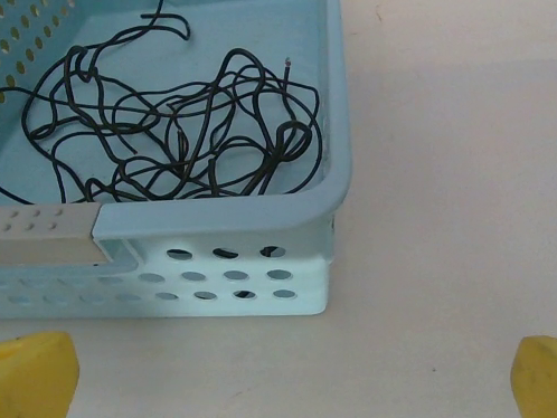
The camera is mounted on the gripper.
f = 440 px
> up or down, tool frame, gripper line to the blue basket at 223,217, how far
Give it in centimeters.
up by 2 centimetres
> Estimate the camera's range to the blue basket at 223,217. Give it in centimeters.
11 centimetres
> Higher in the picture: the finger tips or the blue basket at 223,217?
the blue basket at 223,217
